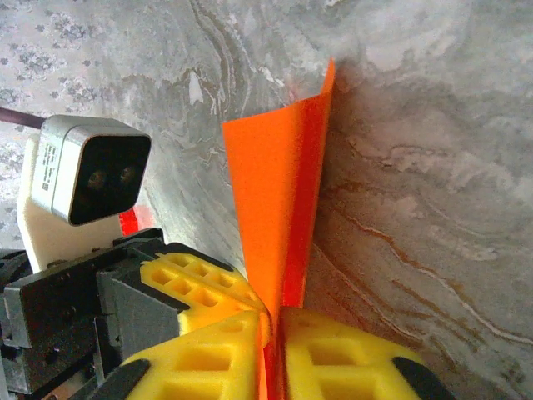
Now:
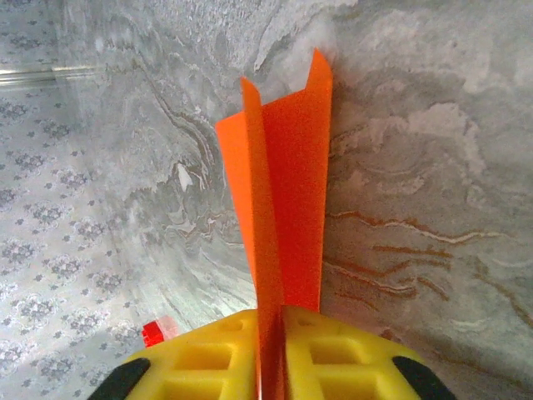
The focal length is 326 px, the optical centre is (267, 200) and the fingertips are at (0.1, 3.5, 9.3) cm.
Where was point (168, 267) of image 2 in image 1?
[155, 169]
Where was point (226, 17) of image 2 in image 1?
out of view
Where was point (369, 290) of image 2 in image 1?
[368, 313]
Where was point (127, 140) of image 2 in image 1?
[138, 12]
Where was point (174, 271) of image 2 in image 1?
[161, 175]
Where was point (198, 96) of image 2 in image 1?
[238, 1]
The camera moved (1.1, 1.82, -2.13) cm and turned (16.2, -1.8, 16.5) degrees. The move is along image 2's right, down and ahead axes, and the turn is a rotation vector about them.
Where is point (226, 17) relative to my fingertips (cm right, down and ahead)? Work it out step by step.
Match in image 1: out of view, so can't triangulate
Estimated depth ~ 12.1 cm
Right of the camera = (x - centre x) * depth / focal length = (226 - 267) * 12.1 / 326 = -1.5 cm
Down from the camera = (y - centre y) * depth / focal length = (17 - 200) * 12.1 / 326 = -6.8 cm
From the fingertips = (right, down, depth) - fingertips = (-1.5, -6.8, 12.1) - (0.1, 3.5, 9.3) = (-1.6, -10.3, 2.8) cm
Between the fingers? no
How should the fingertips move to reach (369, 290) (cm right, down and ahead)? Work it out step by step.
Match in image 1: (368, 313)
Lens distortion: small
Without the rotation = (368, 313) rotated by (-16.2, 1.8, -16.5) degrees = (441, 389)
Shift in y = 389 - 290 = 99 px
Pixels from centre = 389 - 200 = 189 px
Depth = (focal length * move down - pixels from centre * move ahead) / shift = (326 * 1.82 - 189 * (-2.13)) / 99 = (593.32 - (-402.57)) / 99 = 995.89 / 99 = 10.1 cm
Right of the camera = (x - centre x) * depth / focal length = (369 - 267) * 10.1 / 326 = 3.2 cm
Down from the camera = (y - centre y) * depth / focal length = (290 - 200) * 10.1 / 326 = 2.8 cm
From the fingertips = (right, down, depth) - fingertips = (3.2, 2.8, 10.1) - (0.1, 3.5, 9.3) = (3.1, -0.7, 0.8) cm
Between the fingers? maybe
